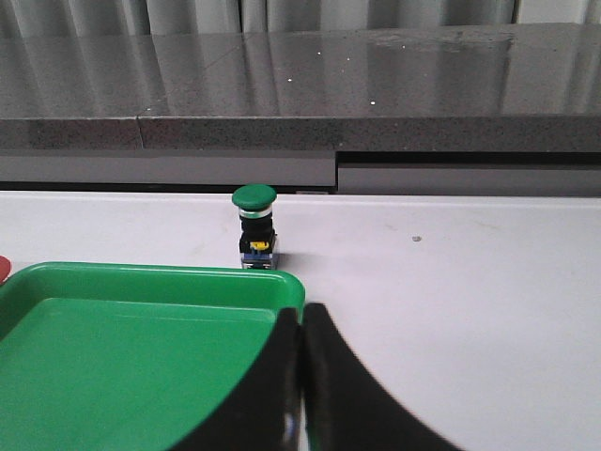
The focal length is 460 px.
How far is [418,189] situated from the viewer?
0.546 meters

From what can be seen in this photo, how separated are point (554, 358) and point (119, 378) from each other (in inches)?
11.97

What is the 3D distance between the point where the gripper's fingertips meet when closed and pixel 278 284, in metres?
0.260

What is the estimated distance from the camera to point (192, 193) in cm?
58.8

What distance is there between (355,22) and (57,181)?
66.3cm

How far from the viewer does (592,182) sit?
515mm

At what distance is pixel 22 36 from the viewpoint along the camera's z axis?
104.7cm

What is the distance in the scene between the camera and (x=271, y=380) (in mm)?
79

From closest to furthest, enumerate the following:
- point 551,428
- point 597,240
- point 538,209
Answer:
1. point 551,428
2. point 597,240
3. point 538,209

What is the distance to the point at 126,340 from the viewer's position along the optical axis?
35.8 centimetres

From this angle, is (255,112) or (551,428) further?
(255,112)

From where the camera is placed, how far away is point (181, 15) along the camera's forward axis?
100.2 cm

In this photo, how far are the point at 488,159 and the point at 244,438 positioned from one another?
515 mm

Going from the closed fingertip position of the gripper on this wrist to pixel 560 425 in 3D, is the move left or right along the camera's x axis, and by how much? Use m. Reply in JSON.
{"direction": "right", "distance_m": 0.156}

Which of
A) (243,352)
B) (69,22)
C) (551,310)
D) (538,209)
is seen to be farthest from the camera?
(69,22)

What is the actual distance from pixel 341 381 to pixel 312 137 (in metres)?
0.450

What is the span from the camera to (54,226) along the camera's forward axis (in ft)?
1.705

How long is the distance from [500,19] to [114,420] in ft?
3.446

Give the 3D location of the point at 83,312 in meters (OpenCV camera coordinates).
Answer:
(-0.179, 0.081, 0.389)

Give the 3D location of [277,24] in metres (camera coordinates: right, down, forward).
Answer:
(-0.043, -0.412, 1.010)

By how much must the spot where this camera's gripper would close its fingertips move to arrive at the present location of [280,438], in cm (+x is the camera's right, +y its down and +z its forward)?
(-0.5, -0.2, -5.4)

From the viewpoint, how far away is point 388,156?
1.738ft

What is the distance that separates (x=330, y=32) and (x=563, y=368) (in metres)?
0.817

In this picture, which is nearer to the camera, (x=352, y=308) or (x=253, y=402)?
(x=253, y=402)

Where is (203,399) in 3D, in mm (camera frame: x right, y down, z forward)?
(-62, 122, 306)

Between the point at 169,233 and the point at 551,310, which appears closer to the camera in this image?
the point at 551,310

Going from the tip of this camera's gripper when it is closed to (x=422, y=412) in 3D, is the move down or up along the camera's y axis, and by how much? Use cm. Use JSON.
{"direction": "down", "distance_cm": 9.2}
